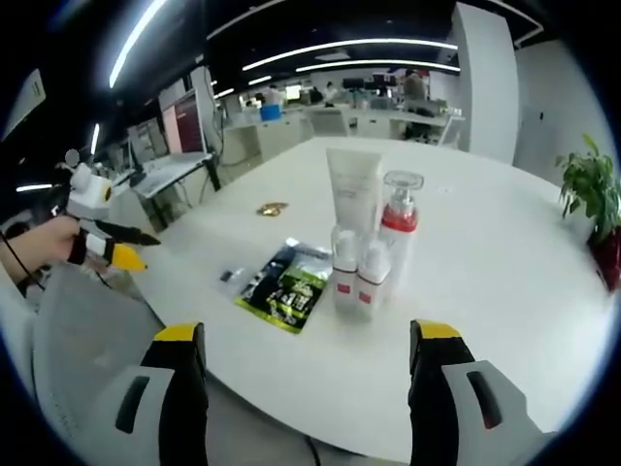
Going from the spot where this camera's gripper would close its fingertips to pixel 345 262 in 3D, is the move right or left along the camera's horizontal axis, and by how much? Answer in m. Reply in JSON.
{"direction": "right", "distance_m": 0.027}

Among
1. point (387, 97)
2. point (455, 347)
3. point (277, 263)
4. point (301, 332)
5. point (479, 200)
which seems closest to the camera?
point (455, 347)

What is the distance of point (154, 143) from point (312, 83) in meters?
3.999

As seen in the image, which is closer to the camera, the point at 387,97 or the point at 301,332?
the point at 301,332

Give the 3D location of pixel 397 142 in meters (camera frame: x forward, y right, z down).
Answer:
(0.922, 0.469, -0.479)

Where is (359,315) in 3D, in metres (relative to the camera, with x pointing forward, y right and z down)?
(0.235, 0.065, 0.100)

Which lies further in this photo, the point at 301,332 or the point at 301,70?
the point at 301,70

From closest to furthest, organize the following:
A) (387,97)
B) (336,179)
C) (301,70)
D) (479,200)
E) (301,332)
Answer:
1. (336,179)
2. (301,332)
3. (479,200)
4. (387,97)
5. (301,70)

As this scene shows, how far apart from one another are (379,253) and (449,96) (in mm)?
5445

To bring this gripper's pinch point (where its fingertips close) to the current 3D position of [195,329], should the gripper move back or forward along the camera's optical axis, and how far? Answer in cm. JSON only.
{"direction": "back", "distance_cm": 3.9}

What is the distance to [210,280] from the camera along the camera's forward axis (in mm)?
336

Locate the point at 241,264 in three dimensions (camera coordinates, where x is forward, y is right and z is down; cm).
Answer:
(35.8, -12.0, 5.5)

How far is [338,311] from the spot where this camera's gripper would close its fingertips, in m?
0.142

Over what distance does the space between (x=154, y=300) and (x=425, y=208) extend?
2.004 feet

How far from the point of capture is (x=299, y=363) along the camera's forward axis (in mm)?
206

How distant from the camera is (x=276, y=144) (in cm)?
271.1

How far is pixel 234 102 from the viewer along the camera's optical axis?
4024 millimetres

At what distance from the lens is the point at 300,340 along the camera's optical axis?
0.760ft

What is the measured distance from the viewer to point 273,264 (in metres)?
0.344

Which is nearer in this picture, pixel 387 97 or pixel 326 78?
pixel 387 97

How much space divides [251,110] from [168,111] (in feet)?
9.257

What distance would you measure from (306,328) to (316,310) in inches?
1.21

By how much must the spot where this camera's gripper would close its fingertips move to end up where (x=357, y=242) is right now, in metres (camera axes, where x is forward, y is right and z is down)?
(0.064, 0.037, -0.048)

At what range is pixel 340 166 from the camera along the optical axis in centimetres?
20.3

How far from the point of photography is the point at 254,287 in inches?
12.11

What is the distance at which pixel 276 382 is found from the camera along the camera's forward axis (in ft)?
0.616

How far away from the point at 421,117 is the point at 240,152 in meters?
2.989
